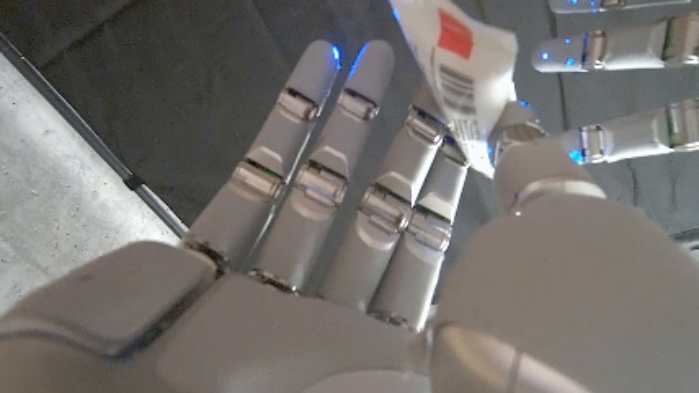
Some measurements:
Q1. Find the distance between pixel column 216, row 83 and the camera. Answer in centimeters.
A1. 61.7cm

Q2. Find the distance between pixel column 404, row 149 and the camera. Answer in centimeters.
A2. 12.2cm

Q3. Find the distance between pixel column 147, row 85 and the camera. Answer in centimeters.
A3. 62.6cm

Q4. Find the distance between pixel column 263, row 10 and the camera. Answer in centimeters.
A4. 55.3cm

Q5. Find the distance between pixel column 590, row 113 and the camera. Answer in centimeters.
A5. 60.0cm

Q6. Find the distance between pixel column 82, row 250 and the camera. Answer in centimeters.
A6. 65.8cm

Q7. Looking at this photo, what's the depth of pixel column 43, row 121? Answer in centimeters.
A7. 66.5cm

Q8. What is the true 3D distance from pixel column 216, row 83 to pixel column 590, row 113? Answer in centimeters.
A8. 62.1cm

